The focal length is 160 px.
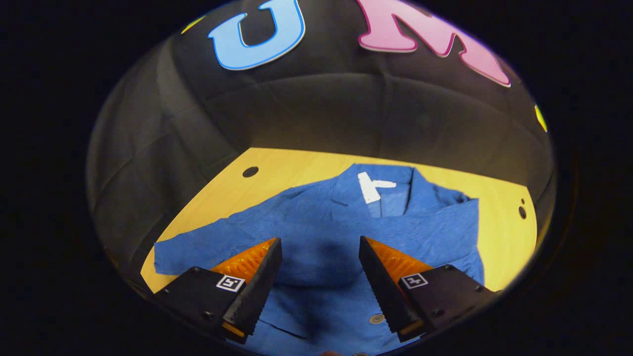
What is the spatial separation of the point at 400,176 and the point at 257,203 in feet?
1.097

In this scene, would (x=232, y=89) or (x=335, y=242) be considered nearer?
(x=335, y=242)

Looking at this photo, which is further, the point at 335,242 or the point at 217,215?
the point at 217,215

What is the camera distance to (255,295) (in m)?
0.068

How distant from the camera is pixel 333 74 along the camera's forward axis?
275 mm

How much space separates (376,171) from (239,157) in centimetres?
48.5

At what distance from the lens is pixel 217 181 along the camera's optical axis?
452 mm

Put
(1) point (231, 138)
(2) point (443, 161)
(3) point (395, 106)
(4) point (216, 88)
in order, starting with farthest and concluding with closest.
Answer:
(1) point (231, 138) > (4) point (216, 88) > (2) point (443, 161) > (3) point (395, 106)

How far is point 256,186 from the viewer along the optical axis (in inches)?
15.63

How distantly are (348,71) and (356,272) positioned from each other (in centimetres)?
41.9

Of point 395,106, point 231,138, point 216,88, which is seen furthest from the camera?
point 231,138

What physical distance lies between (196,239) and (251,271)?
28.5 centimetres

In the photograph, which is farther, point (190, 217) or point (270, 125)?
point (270, 125)

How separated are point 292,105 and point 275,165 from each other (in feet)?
0.683

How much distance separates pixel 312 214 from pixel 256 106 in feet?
1.317

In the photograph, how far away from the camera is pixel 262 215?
0.994ft

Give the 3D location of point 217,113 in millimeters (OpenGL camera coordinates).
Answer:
(-391, 305, -472)

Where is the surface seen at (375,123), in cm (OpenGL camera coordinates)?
(14.0, 16.2, -34.1)

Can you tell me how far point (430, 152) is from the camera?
328mm

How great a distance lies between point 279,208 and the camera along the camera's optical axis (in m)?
0.312

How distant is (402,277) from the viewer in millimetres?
74

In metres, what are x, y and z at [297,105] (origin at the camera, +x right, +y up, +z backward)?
(-0.052, 0.232, -0.375)

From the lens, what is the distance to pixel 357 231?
0.241 metres
